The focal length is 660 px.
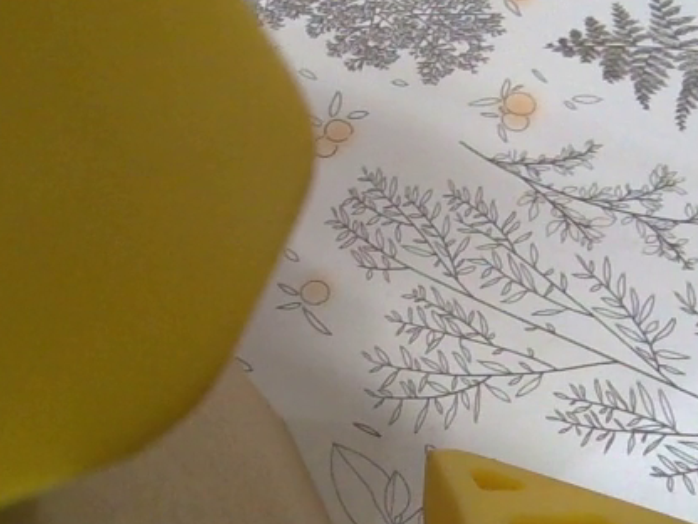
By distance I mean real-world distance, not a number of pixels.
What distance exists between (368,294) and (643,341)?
77 millimetres

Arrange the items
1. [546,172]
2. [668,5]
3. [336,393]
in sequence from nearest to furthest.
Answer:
[336,393], [546,172], [668,5]

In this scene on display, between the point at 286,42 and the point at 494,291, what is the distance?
120 mm

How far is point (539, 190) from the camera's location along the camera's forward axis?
0.672 feet

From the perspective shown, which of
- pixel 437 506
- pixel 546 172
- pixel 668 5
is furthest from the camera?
pixel 668 5

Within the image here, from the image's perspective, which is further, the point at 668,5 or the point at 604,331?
the point at 668,5

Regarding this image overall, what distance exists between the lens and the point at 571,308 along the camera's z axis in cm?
18.8

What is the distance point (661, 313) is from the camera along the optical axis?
186 mm

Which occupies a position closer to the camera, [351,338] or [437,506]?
[437,506]

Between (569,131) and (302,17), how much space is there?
107mm

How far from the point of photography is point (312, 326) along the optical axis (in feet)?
0.627

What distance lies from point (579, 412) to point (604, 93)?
0.108 m

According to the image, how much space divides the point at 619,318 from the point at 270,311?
9.9 cm

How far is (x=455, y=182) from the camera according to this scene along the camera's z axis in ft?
0.684

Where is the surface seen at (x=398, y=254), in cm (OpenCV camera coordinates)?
(1.5, -0.2, 19.9)

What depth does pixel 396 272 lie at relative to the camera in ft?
0.644

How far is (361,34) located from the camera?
23.8 cm

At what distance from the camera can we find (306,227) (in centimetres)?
20.6

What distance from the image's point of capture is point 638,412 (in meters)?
0.175

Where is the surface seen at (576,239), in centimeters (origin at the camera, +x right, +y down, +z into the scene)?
(6.8, -0.7, 19.7)

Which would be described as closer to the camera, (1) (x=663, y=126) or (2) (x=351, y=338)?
(2) (x=351, y=338)

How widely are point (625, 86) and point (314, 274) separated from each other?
0.123 metres

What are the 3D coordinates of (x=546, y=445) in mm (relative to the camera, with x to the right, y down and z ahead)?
(51, 47, 173)
